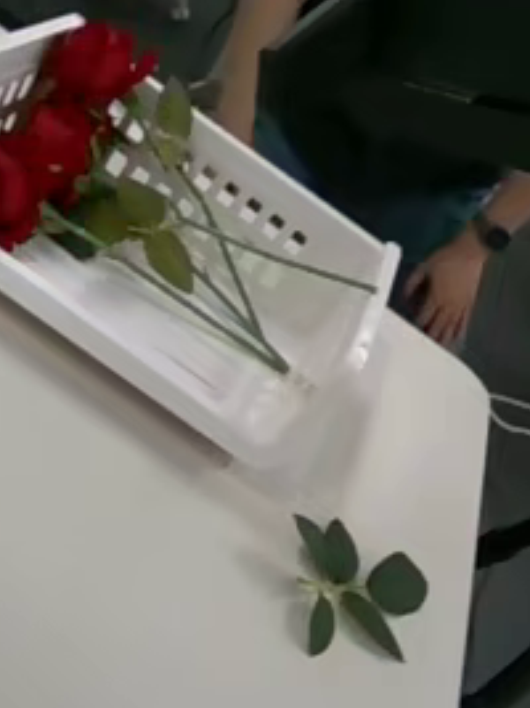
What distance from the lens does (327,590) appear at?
2.360ft

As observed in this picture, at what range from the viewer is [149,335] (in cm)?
81.9

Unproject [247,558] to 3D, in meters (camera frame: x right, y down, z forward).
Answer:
(-0.011, 0.134, 0.705)

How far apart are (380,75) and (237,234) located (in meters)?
0.59

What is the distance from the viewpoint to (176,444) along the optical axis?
2.451ft

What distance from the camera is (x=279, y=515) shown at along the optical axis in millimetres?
756

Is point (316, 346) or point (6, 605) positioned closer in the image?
point (6, 605)

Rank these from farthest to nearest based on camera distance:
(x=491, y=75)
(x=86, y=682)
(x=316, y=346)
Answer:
(x=316, y=346) → (x=86, y=682) → (x=491, y=75)

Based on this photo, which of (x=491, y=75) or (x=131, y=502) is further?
(x=131, y=502)

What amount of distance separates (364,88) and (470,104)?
39mm

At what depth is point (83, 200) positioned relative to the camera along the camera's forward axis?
82.8cm

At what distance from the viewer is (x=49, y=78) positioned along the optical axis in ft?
2.85

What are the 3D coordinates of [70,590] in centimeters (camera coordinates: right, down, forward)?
(-10.9, 13.2, 60.2)

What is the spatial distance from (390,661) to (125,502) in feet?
0.68

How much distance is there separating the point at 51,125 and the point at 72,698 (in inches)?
17.01

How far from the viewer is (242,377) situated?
847mm

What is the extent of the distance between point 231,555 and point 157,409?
128mm

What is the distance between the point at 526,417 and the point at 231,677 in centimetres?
270.9

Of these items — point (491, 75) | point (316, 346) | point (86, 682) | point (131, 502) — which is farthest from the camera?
point (316, 346)

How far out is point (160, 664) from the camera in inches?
23.56

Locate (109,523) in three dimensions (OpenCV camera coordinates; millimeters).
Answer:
(-95, 103, 655)

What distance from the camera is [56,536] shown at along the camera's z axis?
62.3 cm

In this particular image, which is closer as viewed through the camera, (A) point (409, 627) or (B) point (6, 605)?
(B) point (6, 605)
